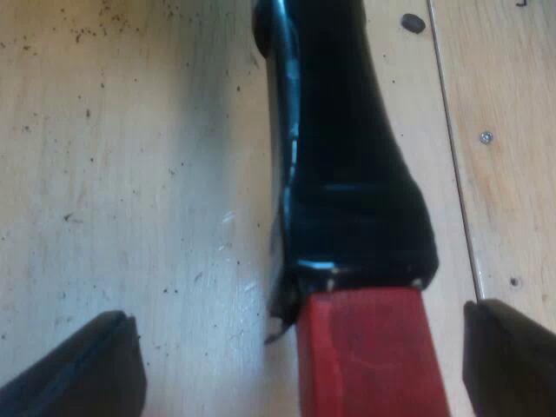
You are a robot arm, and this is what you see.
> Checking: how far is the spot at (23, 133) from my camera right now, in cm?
25.2 cm
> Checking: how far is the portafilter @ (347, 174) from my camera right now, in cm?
8.7 cm
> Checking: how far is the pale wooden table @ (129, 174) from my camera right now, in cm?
24.8 cm
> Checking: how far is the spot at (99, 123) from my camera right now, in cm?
25.5 cm
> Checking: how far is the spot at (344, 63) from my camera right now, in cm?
10.0 cm
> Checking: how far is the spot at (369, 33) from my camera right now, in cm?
27.5 cm
